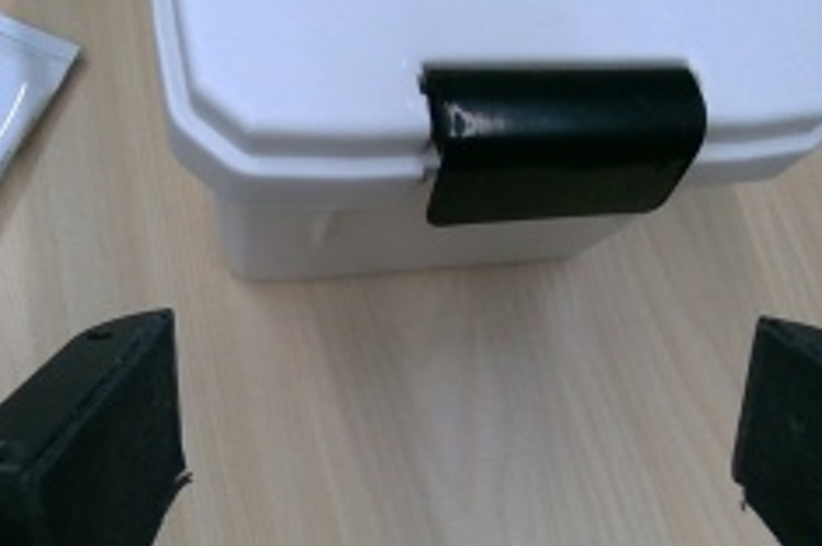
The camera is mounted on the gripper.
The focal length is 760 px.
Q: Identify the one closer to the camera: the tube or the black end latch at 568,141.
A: black end latch
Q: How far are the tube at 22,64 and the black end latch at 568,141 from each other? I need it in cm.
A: 21.9
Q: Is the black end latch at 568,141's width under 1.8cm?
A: no
